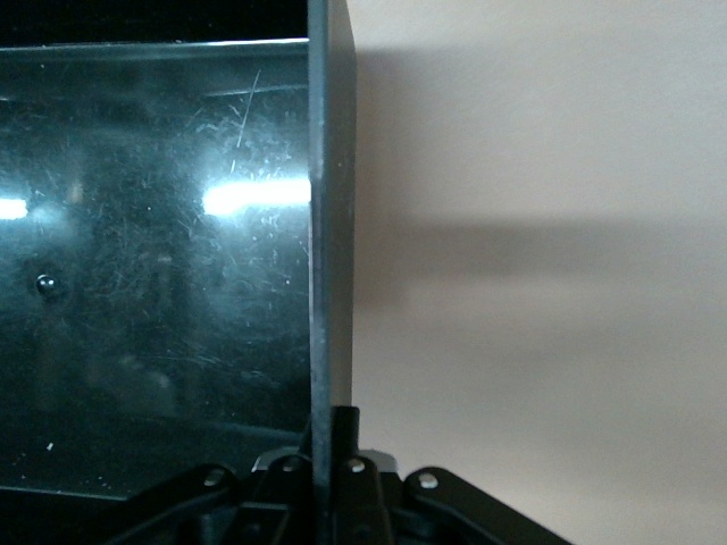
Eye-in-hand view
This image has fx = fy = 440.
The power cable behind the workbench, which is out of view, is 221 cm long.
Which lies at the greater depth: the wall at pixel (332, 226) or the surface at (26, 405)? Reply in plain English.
Probably the surface at (26, 405).
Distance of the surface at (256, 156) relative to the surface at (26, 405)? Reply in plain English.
Looks like 19.0 cm.
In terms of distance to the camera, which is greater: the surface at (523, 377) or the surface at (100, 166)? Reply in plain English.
It would be the surface at (523, 377).
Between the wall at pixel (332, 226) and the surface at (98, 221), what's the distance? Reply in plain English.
Estimated: 16.4 cm.
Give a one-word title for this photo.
Gripper
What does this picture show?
A black gripper at the bottom edge is at the upright side of a dark, glossy, scratched container, with a plain pale surface on the right.
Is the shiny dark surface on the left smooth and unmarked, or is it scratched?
It is scratched, with many fine marks across it.
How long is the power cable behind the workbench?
The power cable is 221 cm long.
